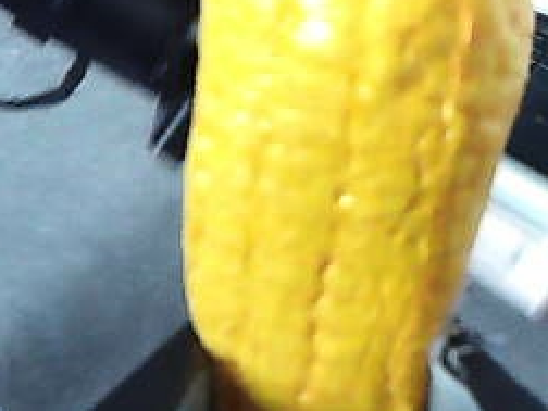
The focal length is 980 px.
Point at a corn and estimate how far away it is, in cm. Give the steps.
Position in the image: (346, 270)
Edge pixels: (183, 250), (464, 277)
Size in pixels = sqrt((464 - 183)^2 + (277 - 250)^2) = 282 px
Actual size ≈ 3.3 cm
Depth = focal length * actual size / size in pixels = 980 * 3.3 / 282 = 11.5 cm
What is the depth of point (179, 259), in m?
0.59
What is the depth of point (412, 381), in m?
0.11
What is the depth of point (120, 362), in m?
0.55
